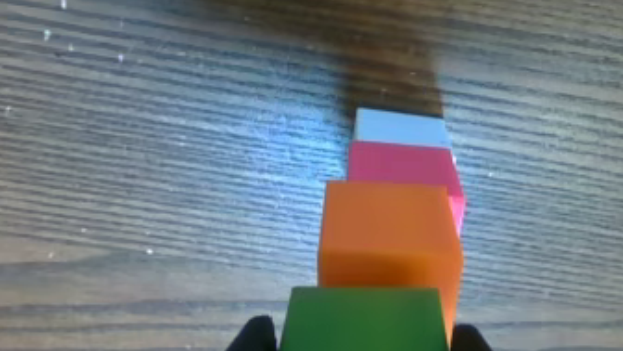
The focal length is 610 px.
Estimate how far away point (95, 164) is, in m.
0.184
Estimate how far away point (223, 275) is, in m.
0.202
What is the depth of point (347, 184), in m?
0.130
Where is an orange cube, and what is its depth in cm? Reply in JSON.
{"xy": [390, 246], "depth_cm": 11.2}
